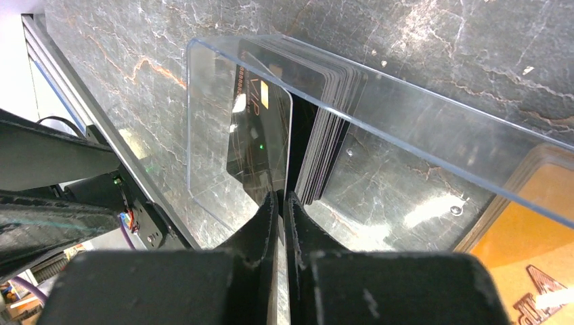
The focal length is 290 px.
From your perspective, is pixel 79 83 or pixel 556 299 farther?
pixel 79 83

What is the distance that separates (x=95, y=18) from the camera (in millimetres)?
307

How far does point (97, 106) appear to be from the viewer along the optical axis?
40.2 centimetres

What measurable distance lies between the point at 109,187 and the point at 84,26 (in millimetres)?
197

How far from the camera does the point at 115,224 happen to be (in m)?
0.135

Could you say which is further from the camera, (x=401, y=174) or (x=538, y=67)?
(x=401, y=174)

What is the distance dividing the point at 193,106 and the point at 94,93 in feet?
0.722

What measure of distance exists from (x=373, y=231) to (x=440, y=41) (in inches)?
4.34

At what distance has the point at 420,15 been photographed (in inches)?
4.90

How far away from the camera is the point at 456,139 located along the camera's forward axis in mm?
128

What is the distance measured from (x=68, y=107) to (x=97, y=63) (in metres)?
0.170

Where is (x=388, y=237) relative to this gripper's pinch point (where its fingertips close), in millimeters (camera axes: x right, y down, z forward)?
(63, 27, 25)

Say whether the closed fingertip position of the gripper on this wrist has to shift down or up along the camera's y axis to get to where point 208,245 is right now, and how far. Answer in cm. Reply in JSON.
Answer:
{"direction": "down", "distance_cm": 7.5}

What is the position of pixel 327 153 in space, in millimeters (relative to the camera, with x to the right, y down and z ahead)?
(23, -6, 163)

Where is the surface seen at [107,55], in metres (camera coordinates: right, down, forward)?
(-0.197, -0.120, 0.321)

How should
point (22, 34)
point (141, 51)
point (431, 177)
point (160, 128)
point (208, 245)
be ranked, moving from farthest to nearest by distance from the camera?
1. point (22, 34)
2. point (208, 245)
3. point (160, 128)
4. point (141, 51)
5. point (431, 177)

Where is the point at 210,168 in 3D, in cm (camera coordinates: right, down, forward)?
(-7.0, 0.5, 27.1)

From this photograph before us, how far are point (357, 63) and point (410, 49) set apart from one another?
26mm

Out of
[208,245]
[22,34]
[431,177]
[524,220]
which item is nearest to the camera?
[524,220]

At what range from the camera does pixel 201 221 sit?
321 mm

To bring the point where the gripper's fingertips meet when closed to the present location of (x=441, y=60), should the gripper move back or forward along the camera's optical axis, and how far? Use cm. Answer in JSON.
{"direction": "back", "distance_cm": 2.4}

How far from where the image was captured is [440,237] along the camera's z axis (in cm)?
15.4

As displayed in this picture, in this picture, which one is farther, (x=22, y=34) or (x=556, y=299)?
(x=22, y=34)

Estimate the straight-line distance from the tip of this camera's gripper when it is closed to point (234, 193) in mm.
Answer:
121

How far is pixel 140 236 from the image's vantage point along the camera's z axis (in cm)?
43.8

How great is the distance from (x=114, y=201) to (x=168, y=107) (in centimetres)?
19.0

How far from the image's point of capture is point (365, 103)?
0.138 m
